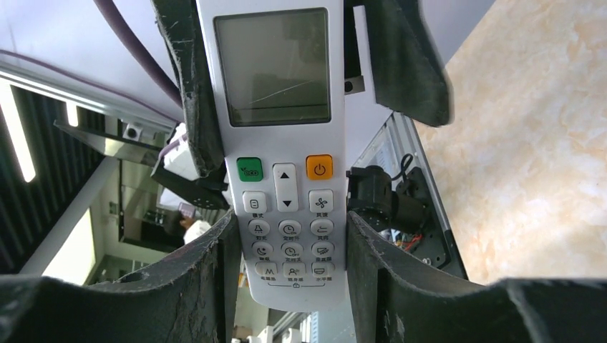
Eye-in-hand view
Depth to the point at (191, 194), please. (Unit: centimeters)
That's 46.3 cm.

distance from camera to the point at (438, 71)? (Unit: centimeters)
10.0 cm, roughly.

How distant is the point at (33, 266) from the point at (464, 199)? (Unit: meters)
Around 4.270 m, point to point.

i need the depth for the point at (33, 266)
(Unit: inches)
Estimated at 127.3 in.

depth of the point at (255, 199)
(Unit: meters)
It's roughly 0.123 m from the lens.

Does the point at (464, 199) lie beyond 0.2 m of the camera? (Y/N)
Y

